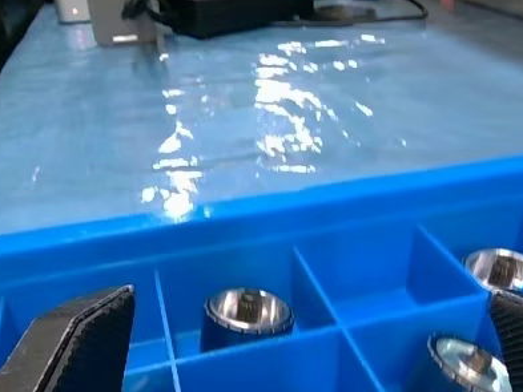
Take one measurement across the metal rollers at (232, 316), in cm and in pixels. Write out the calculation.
Physical span ≈ 3.1 cm
Opposite edges: (201, 323), (287, 304)
Apparent span = sqrt((287 - 201)^2 + (323 - 304)^2) = 88 px
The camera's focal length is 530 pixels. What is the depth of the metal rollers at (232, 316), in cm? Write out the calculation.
Distance from the camera = focal length * physical span / apparent span = 530 * 3.1 / 88 = 18.7 cm
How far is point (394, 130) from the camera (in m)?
0.417
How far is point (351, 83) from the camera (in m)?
0.531
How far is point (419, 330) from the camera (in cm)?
17.8
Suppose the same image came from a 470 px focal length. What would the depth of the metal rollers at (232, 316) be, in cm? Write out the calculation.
Distance from the camera = focal length * physical span / apparent span = 470 * 3.1 / 88 = 16.6 cm
